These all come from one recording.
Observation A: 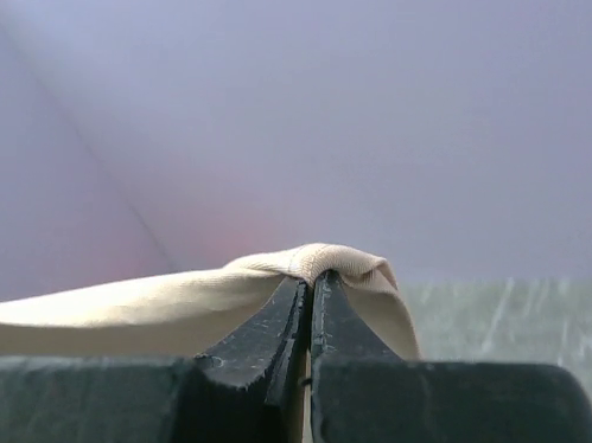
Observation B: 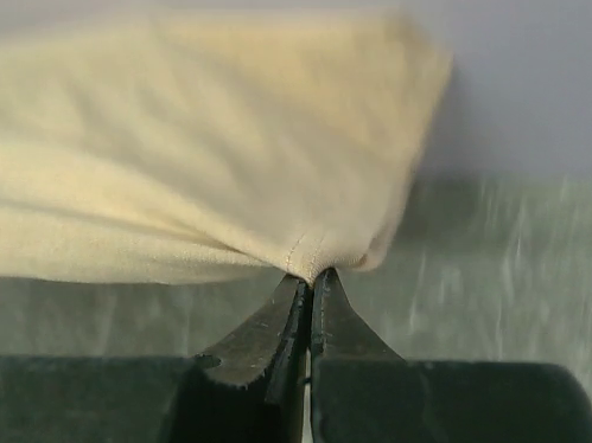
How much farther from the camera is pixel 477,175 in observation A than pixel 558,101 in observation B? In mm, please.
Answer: 289 millimetres
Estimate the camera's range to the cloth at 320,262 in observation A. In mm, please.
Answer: 144 millimetres
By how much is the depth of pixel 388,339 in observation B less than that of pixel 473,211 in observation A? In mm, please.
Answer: 262 millimetres
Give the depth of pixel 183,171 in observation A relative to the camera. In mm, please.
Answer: 966 millimetres
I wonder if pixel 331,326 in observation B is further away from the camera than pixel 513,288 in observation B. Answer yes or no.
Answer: No
